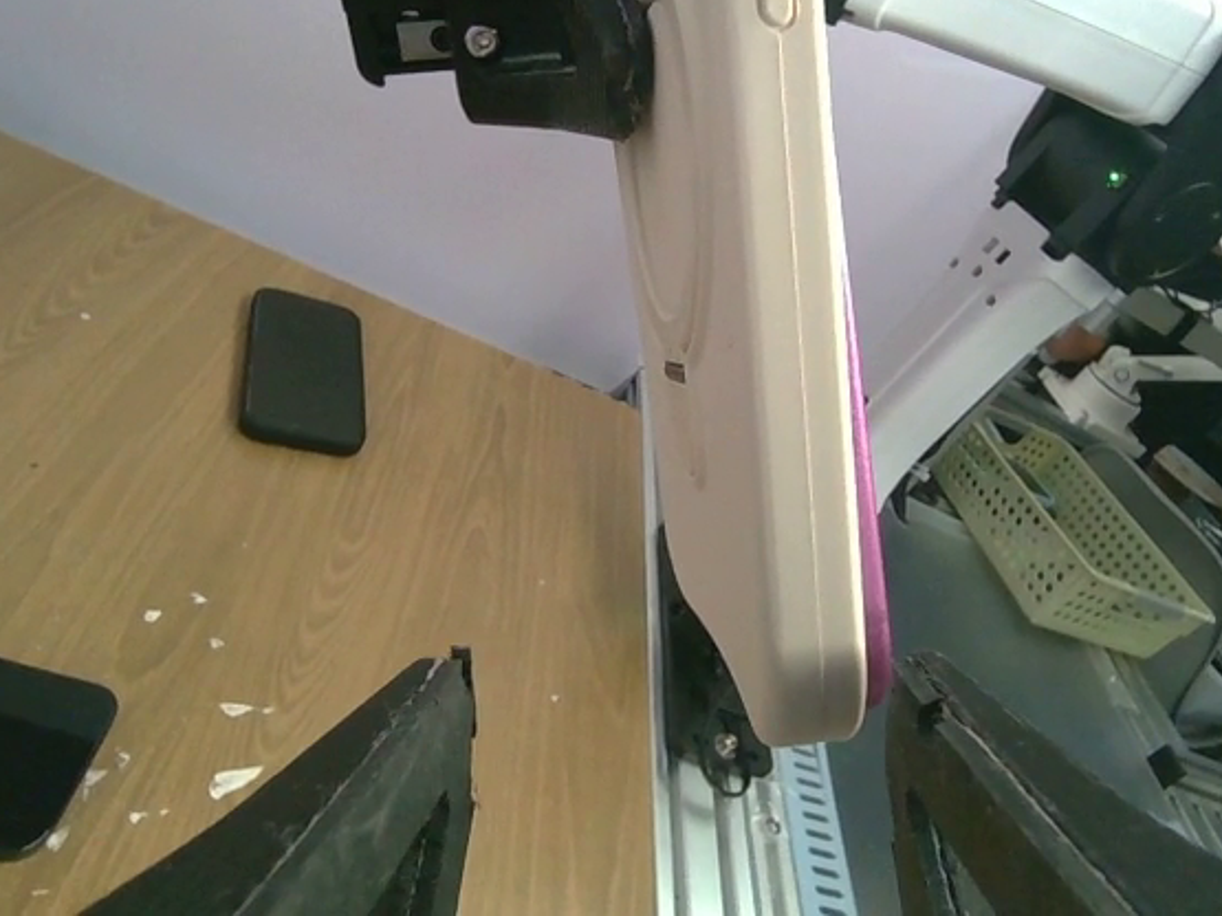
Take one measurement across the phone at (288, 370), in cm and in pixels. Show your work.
True size ≈ 7.5 cm
Endpoints: (244, 366), (363, 377)
Size in the image = √((363 − 244)² + (377 − 366)²) = 120 px
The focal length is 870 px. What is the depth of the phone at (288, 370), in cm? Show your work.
Depth = focal length × true size ÷ size in the image = 870 × 7.5 ÷ 120 = 54.4 cm
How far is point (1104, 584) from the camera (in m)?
0.795
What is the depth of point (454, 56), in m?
0.176
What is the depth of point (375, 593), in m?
0.480
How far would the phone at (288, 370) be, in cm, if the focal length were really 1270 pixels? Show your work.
Depth = focal length × true size ÷ size in the image = 1270 × 7.5 ÷ 120 = 79.4 cm
